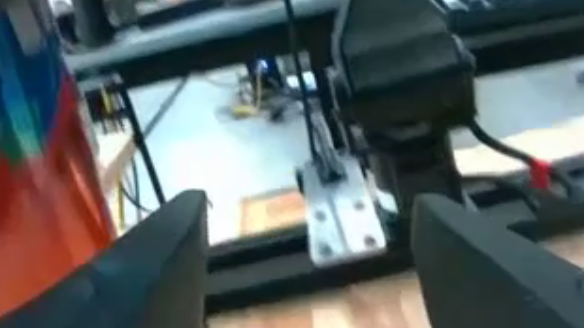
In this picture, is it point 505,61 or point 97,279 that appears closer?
point 97,279

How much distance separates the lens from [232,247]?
471 millimetres

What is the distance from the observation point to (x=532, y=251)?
0.272 feet

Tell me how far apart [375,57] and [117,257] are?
308 mm

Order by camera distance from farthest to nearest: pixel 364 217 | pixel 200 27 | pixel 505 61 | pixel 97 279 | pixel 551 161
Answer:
pixel 200 27
pixel 505 61
pixel 551 161
pixel 364 217
pixel 97 279

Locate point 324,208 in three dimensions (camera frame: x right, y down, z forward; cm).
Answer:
(2.5, 3.3, 48.0)

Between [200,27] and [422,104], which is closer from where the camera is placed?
[422,104]

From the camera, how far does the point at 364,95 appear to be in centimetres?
36.8

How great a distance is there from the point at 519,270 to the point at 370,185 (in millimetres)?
422

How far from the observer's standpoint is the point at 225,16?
32.45 inches

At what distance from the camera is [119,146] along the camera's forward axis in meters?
0.334

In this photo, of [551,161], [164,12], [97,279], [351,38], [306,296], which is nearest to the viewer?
[97,279]

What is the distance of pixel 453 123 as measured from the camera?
1.277 ft

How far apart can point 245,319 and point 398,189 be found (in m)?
0.132

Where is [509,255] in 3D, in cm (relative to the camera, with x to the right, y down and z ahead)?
(2.8, 1.2, 8.1)

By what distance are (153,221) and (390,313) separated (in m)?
0.311

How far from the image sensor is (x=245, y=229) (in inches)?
20.37

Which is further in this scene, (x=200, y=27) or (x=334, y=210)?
(x=200, y=27)

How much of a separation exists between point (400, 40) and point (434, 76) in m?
0.030

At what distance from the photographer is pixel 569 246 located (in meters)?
0.396

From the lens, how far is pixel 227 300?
0.424 meters

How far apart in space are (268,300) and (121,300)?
0.364 meters

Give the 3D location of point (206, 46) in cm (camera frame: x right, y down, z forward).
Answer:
(-11.5, -15.8, 80.1)
